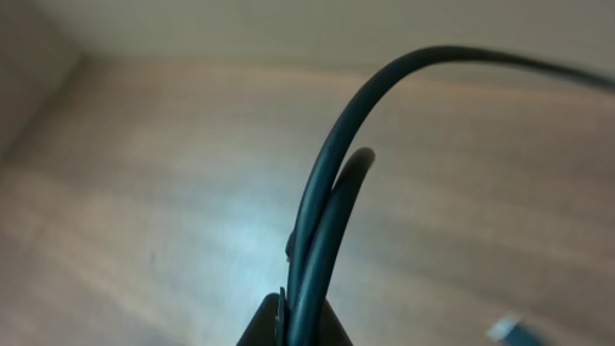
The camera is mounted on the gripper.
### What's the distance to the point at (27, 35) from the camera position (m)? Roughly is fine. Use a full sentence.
Relative to the camera, the point at (27, 35) sits at a depth of 0.74 meters.

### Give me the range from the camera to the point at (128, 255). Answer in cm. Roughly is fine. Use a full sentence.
From the viewpoint of this photo, the point at (128, 255) is 50 centimeters away.

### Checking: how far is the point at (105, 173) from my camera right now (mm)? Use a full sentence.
Seen from the camera, the point at (105, 173) lies at a depth of 604 millimeters.

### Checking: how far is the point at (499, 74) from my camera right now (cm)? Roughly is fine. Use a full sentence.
The distance between the lens and the point at (499, 74) is 43 centimeters.

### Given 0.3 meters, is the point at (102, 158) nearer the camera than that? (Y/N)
N

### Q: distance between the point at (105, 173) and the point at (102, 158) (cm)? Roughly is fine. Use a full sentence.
The distance of the point at (105, 173) from the point at (102, 158) is about 4 centimeters.

